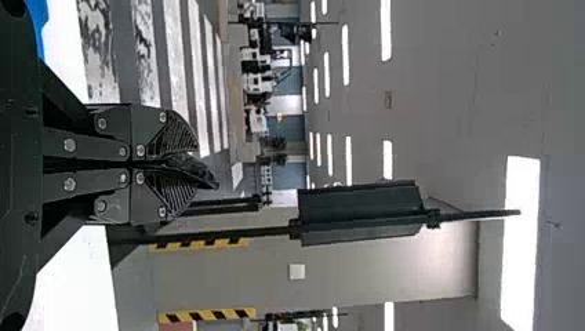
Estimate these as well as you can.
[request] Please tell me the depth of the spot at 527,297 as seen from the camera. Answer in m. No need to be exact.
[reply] around 1.95 metres
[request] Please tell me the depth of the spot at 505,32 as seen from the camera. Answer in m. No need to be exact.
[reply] around 2.03 metres
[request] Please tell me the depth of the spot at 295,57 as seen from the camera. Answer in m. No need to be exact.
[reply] around 10.08 metres
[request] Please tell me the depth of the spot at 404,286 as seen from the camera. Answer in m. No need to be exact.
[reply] around 2.41 metres
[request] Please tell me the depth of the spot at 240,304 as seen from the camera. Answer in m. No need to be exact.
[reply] around 2.36 metres
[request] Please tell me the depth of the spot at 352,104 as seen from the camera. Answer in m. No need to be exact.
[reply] around 5.88 metres
